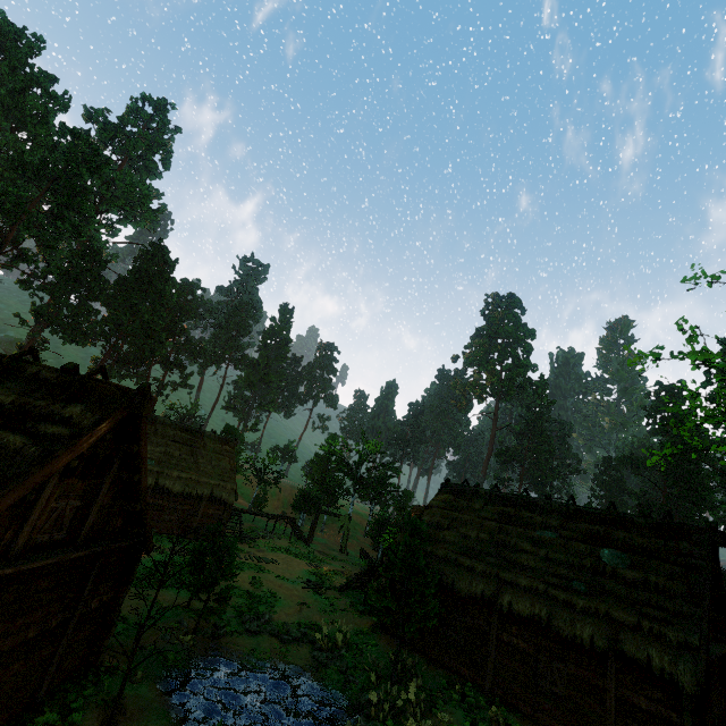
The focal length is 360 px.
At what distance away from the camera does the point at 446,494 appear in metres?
22.2

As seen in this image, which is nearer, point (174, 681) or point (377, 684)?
point (174, 681)

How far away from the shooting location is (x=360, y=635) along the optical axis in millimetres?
17141

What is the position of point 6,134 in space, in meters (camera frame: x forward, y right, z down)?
(47.75, -46.93, -30.07)

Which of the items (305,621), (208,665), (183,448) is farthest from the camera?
(183,448)

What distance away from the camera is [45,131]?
5212 centimetres

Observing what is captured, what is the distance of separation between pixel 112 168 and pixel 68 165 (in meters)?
26.1

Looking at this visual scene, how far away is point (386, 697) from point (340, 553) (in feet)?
85.2

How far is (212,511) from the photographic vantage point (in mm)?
28078

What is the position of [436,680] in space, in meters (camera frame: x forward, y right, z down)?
(14.65, 2.95, 12.79)

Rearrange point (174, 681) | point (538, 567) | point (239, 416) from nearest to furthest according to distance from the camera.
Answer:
1. point (174, 681)
2. point (538, 567)
3. point (239, 416)

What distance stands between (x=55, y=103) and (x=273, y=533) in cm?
6881

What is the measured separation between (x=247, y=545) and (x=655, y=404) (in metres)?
72.1

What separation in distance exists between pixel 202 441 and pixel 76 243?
142 feet

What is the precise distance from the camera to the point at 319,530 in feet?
165

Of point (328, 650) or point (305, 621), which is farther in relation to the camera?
point (305, 621)

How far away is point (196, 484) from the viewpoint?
27.3 metres

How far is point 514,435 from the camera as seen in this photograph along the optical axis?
71438 millimetres

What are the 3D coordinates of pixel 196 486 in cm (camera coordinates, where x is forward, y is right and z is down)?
(2722, -1246, 923)

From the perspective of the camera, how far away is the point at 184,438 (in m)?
29.6

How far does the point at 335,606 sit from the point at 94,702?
41.0 feet

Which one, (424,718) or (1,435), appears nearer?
(1,435)

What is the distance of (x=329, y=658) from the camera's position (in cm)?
1536
